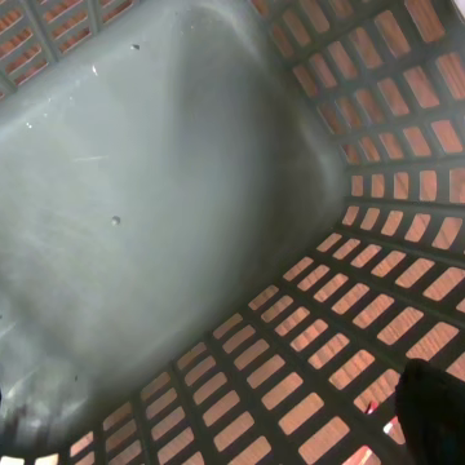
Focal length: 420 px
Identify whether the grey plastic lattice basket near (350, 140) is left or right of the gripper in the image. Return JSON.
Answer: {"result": "right"}
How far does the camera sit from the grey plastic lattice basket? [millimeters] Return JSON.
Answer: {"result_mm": 318}
